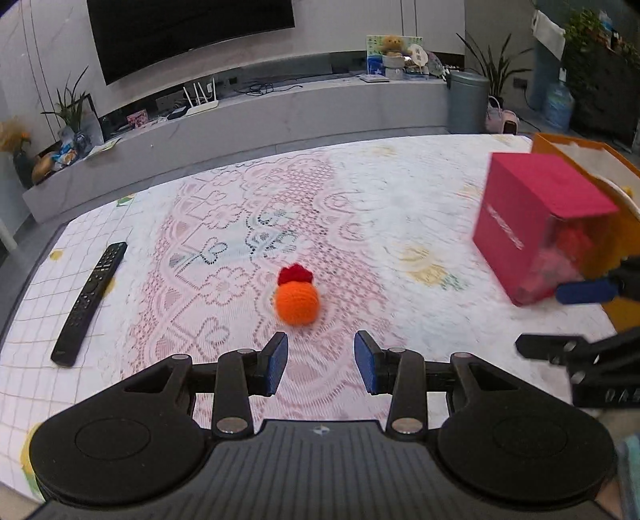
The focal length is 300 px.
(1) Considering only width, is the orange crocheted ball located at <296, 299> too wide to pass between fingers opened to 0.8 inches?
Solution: yes
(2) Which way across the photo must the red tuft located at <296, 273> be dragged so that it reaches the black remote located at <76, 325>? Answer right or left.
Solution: left
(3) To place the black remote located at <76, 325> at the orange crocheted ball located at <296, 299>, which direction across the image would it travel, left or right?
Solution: right
